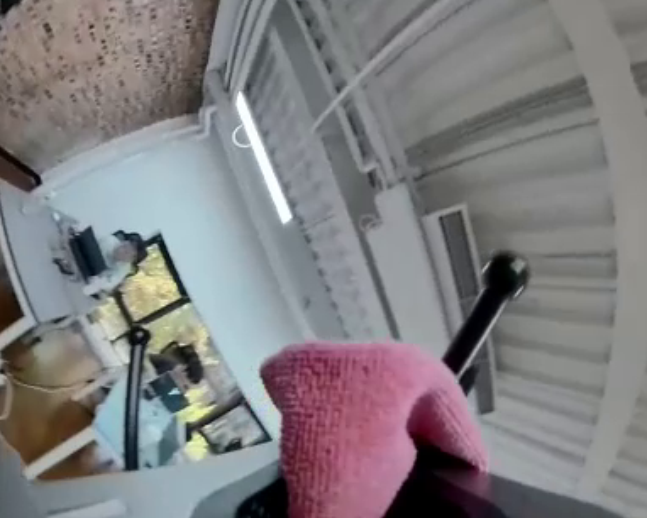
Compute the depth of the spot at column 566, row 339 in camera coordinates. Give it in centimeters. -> About 99.8 centimeters.
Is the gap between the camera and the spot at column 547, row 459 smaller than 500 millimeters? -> No.
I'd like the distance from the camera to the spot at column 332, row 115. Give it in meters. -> About 1.908 meters.
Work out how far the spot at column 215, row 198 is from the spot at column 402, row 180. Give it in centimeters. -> About 261.4 centimeters.
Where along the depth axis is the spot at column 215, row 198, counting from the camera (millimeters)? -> About 3294 millimeters.
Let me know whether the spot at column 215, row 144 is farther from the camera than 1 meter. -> Yes.
